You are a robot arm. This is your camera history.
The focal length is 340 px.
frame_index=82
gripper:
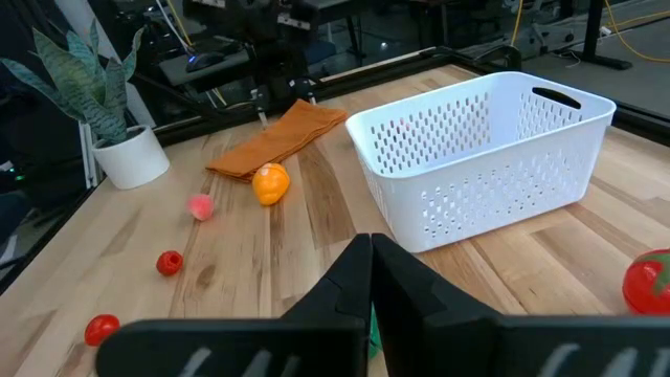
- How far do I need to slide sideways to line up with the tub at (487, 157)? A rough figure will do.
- 4 inches to the right or so.
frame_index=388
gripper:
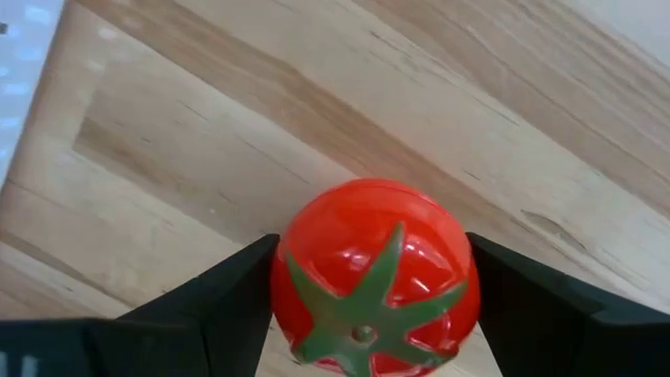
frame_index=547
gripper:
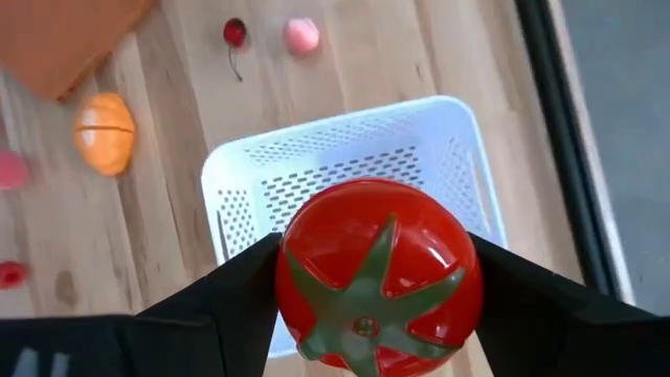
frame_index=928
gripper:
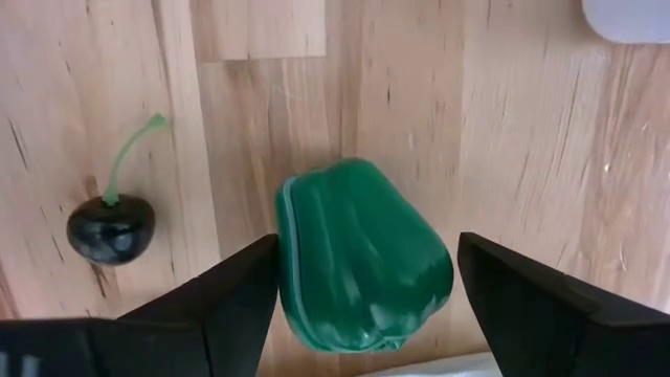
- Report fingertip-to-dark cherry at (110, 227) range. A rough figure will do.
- About 3 inches straight-line.
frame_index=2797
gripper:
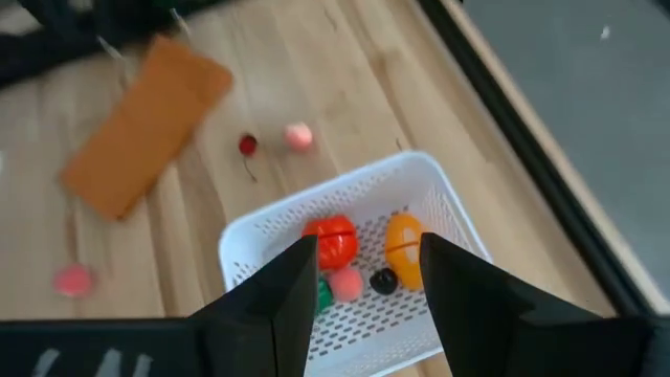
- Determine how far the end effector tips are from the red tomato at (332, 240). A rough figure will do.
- Around 8 inches, I'd say.
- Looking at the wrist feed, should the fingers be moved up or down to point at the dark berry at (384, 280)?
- Down, in its own frame.
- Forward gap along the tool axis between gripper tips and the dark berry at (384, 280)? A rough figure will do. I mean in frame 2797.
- Approximately 7 inches.
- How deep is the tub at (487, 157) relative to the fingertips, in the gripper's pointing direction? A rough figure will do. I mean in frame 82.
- 6 inches more.
